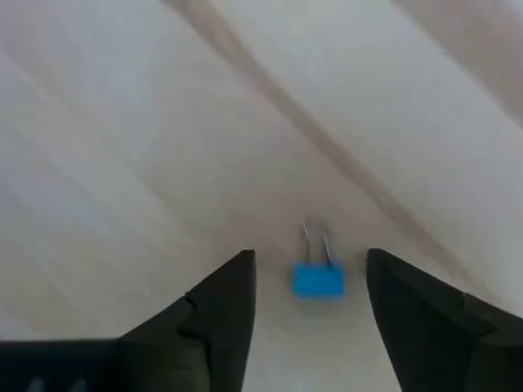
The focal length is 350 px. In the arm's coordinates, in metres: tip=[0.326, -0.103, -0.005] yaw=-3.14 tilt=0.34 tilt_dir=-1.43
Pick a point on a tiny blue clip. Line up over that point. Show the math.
Tiny blue clip: at (317, 280)
Spot straight below the gripper: (308, 258)
Gap right in the image: about 0.003 m
Gap up in the image: about -0.006 m
Image right, in the arm's axes = (cos(yaw), sin(yaw)) = (cos(-3.14), sin(-3.14)) = (-1.000, -0.002)
Image up, in the arm's axes = (-sin(yaw), cos(yaw)) = (0.002, -1.000)
Move = gap right * image right + gap up * image up = 0.003 * (-1.000, -0.002) + (-0.006) * (0.002, -1.000) = (-0.003, 0.006) m
Target = tip + move = (0.326, -0.103) + (-0.003, 0.006) = (0.323, -0.097) m
Length of the move = sqrt((-0.003)^2 + 0.006^2) = 0.007 m
Lined up before the move (within 0.02 m)? 0.007 < 0.02, so yes
